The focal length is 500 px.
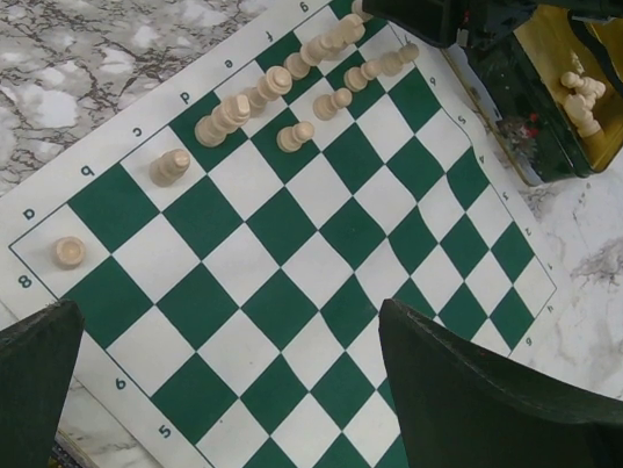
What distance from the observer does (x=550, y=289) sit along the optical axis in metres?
0.443

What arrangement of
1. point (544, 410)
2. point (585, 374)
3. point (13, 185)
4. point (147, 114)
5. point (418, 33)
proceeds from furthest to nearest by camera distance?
point (585, 374), point (418, 33), point (147, 114), point (13, 185), point (544, 410)

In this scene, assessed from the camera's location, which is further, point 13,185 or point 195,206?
point 195,206

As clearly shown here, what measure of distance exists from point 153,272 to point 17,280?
0.231 feet

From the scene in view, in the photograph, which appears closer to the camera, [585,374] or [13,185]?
[13,185]

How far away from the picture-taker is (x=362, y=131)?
1.178 feet

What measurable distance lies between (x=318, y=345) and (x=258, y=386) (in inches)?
1.90

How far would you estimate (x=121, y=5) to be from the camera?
11.11 inches

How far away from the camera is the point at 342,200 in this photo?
34.5 centimetres

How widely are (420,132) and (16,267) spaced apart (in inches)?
11.27

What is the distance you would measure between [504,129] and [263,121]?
20.5 cm

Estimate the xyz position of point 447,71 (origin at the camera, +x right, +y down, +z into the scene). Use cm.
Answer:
(10.3, -12.5, 40.5)

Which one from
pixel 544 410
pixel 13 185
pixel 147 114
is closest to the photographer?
pixel 544 410

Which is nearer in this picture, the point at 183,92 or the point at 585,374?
the point at 183,92

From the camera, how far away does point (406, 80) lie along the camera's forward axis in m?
0.383

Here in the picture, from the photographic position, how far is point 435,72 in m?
0.398

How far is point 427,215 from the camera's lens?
0.381 meters

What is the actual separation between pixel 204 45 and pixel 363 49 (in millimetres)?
118

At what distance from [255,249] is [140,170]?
0.274 ft

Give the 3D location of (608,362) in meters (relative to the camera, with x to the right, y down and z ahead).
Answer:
(0.263, 0.115, 0.476)

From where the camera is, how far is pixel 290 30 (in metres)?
0.337

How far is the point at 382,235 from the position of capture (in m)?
0.358

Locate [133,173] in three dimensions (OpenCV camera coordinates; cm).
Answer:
(-10.1, -3.4, 27.6)
